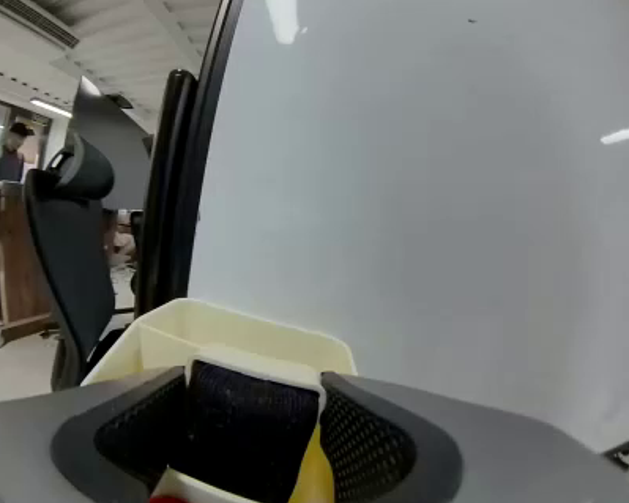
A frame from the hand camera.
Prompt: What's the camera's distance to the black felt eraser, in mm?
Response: 82 mm

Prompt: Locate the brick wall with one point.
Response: I don't see any brick wall in this image.

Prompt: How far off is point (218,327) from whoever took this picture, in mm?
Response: 139 mm

